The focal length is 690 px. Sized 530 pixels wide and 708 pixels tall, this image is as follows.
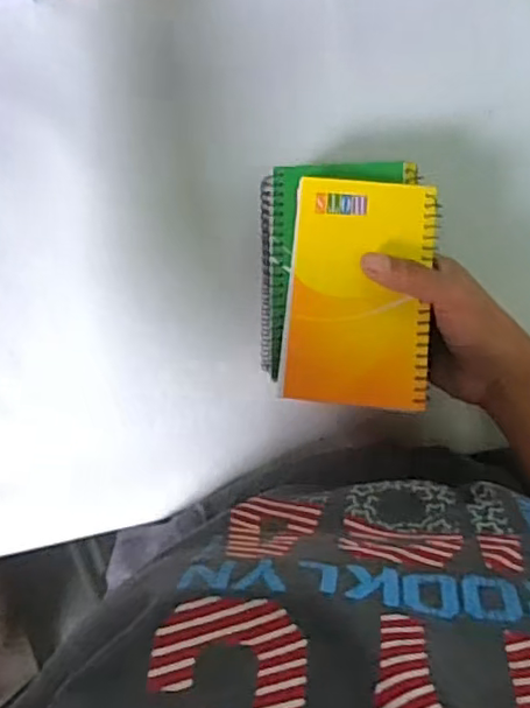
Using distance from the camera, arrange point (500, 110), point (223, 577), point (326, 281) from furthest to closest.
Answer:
point (500, 110) → point (326, 281) → point (223, 577)

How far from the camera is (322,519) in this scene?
1.058ft

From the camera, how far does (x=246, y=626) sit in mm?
245

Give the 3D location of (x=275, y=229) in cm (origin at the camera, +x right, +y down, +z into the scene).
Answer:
(0.6, -7.7, 41.3)

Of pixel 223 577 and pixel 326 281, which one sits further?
pixel 326 281

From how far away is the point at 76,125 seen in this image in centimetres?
47.7

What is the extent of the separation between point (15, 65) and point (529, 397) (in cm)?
41.1

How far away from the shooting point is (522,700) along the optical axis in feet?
0.702

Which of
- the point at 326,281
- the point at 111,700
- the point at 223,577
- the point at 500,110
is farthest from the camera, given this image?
the point at 500,110

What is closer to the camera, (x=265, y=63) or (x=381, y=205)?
(x=381, y=205)

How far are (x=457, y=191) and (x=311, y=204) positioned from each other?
0.386 feet

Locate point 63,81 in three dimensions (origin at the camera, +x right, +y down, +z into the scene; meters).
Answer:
(-0.144, -0.196, 0.477)

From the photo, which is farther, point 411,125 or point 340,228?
point 411,125

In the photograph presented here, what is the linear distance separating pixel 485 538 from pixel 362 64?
0.325 metres

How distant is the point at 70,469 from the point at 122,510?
0.046m

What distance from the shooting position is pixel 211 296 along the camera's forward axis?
0.476m

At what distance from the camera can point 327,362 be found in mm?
387

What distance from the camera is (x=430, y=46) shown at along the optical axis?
45.2 centimetres

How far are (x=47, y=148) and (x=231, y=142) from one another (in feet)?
0.434

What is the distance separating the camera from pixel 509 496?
32.1cm

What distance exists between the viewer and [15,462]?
47.9 cm

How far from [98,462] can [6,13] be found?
326 millimetres

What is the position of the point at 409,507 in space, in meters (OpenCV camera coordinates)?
(0.067, 0.069, 0.326)
